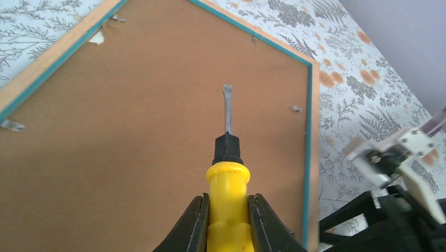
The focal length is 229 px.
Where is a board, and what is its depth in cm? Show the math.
Location: (158, 120)
Edge pixels: (26, 126), (305, 126)
Size in the image = 305 - 26 = 279 px
Real size ≈ 32.7 cm
Depth = focal length * real size / size in the image = 229 * 32.7 / 279 = 26.8 cm
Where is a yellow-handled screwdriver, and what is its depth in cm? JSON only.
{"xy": [227, 192], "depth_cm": 8.7}
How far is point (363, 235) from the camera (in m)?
0.190
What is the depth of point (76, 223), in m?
0.185
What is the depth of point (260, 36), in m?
0.396
